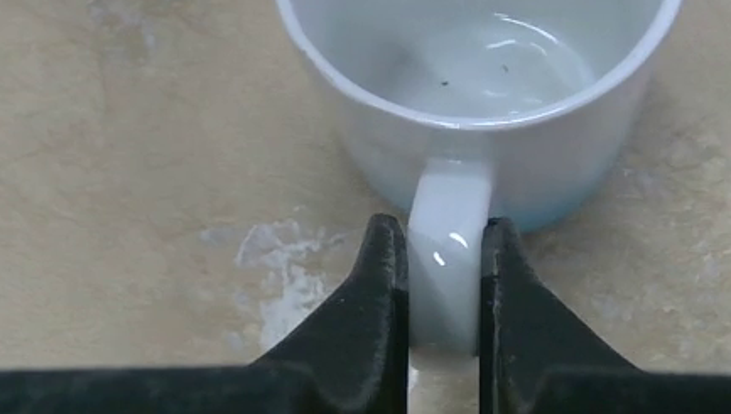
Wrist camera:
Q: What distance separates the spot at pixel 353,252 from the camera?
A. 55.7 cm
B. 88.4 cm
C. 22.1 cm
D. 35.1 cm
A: C
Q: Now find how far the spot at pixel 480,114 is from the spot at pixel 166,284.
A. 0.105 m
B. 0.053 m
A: A
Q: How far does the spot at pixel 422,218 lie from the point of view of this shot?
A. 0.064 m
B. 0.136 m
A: B
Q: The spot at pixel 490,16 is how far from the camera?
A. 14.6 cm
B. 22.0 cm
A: B
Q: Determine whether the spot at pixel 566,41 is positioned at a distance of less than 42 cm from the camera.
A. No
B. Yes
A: B
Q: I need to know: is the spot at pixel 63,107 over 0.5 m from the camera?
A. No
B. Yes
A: A
